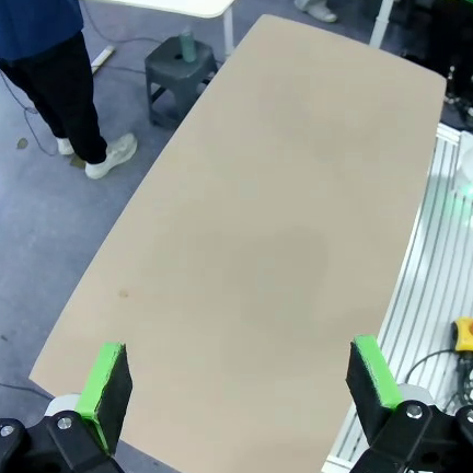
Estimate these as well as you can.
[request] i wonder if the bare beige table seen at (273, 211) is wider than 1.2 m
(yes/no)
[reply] no
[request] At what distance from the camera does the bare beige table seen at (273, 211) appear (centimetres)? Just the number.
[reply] 85
